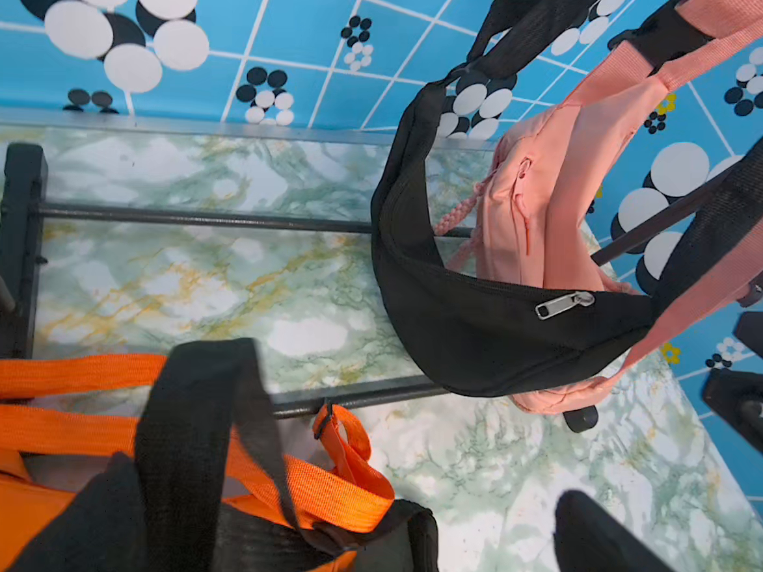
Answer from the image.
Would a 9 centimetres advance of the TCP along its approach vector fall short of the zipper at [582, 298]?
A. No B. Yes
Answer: B.
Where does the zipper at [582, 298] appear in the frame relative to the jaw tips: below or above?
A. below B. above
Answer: B.
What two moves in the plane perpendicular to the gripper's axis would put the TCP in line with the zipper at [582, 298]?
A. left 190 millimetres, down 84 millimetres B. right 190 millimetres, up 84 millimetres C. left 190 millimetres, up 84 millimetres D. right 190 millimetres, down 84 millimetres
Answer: D.
